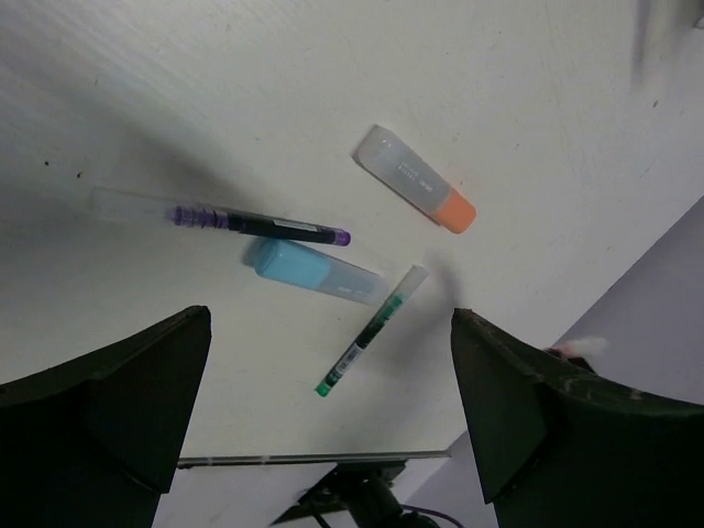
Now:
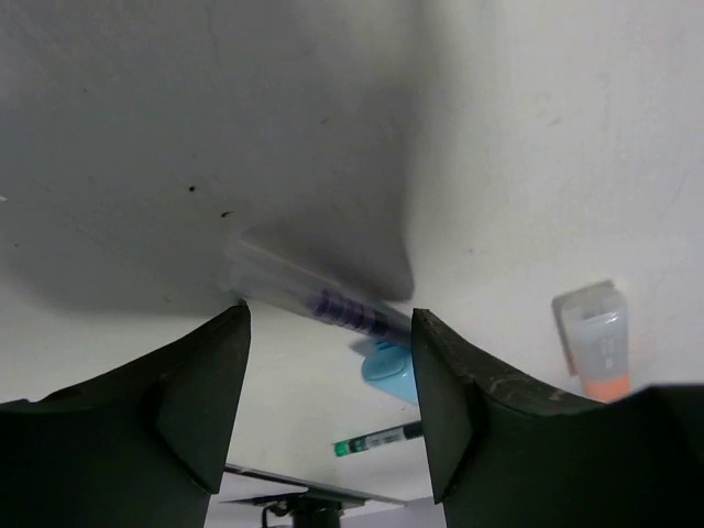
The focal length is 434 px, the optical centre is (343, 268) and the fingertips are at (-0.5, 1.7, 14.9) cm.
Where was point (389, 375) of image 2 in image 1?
[270, 261]
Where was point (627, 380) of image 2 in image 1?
[463, 199]
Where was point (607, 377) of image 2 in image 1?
[441, 201]
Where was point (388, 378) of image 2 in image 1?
[271, 264]
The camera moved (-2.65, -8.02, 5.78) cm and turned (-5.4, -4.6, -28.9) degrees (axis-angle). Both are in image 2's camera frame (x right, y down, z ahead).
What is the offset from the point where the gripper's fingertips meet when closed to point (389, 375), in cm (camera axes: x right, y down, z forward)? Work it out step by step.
In image 1: (270, 261)
Lens distortion: small
With the camera's turn undone = (270, 261) rotated by (5.4, 4.6, 28.9) degrees = (326, 196)
Parallax in y = 196 - 375 = -179 px
Pixels from centre = 196 - 268 = -72 px
Depth = (focal length * move down - pixels from centre * move ahead) / parallax = (434 * (-8.02) - (-72) * 5.78) / (-179) = (-3480.68 - (-416.16)) / (-179) = -3064.52 / (-179) = 17.1 cm
Right of the camera = (x - centre x) * depth / focal length = (389 - 343) * 17.1 / 434 = 1.8 cm
Down from the camera = (y - centre y) * depth / focal length = (375 - 268) * 17.1 / 434 = 4.2 cm
Offset = (right, down, depth) - fingertips = (1.8, 4.2, 17.1) - (-0.5, 1.7, 14.9) = (2.3, 2.5, 2.2) cm
If I closed now, would that point be between the fingertips? no
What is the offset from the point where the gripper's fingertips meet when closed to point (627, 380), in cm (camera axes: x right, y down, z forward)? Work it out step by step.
In image 1: (463, 199)
Lens distortion: small
With the camera's turn undone = (463, 199) rotated by (5.4, 4.6, 28.9) degrees = (532, 234)
Parallax in y = 234 - 380 = -146 px
Pixels from centre = 234 - 268 = -34 px
Depth = (focal length * move down - pixels from centre * move ahead) / parallax = (434 * (-8.02) - (-34) * 5.78) / (-146) = (-3480.68 - (-196.52)) / (-146) = -3284.16 / (-146) = 22.5 cm
Right of the camera ≈ 14.9 cm
Down from the camera ≈ 5.9 cm
Offset = (right, down, depth) - fingertips = (14.9, 5.9, 22.5) - (-0.5, 1.7, 14.9) = (15.4, 4.2, 7.6) cm
If I closed now, would that point be between the fingertips? no
